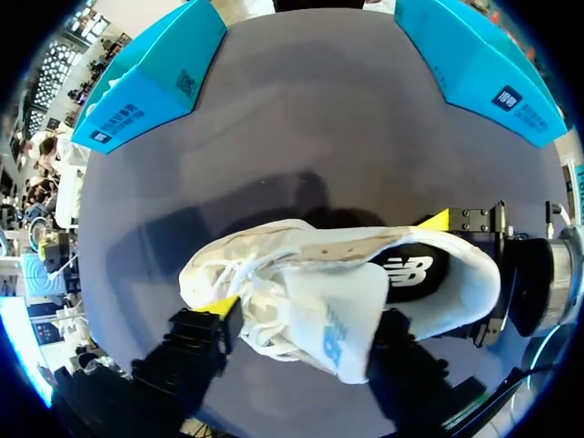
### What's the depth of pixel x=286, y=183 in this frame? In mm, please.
215 mm from the camera.

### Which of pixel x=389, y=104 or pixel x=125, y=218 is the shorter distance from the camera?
Should be pixel x=389, y=104.

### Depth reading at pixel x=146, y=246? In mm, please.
Pixel x=146, y=246 sits about 257 mm away.

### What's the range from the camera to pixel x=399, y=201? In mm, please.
Roughly 188 mm.

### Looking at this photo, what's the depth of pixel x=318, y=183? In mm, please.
208 mm from the camera.

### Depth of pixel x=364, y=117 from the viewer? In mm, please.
The depth is 201 mm.

